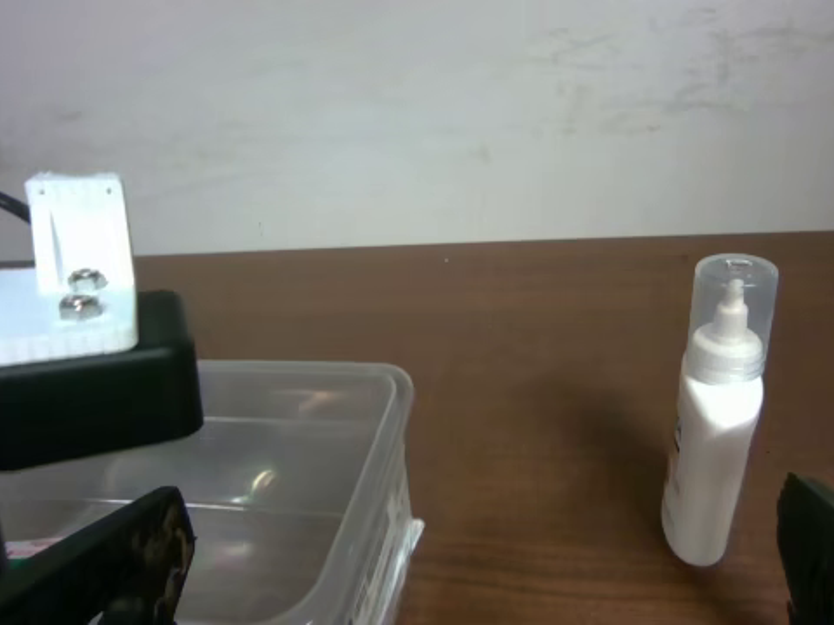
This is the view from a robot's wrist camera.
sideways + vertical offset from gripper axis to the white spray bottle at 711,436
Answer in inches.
Right: 3.9 in, down: 2.7 in
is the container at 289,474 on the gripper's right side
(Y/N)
N
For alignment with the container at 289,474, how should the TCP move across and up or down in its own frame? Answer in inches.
Left: 3.8 in, down: 5.6 in
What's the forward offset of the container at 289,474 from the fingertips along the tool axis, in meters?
0.176 m
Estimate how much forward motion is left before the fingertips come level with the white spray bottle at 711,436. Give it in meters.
0.112 m
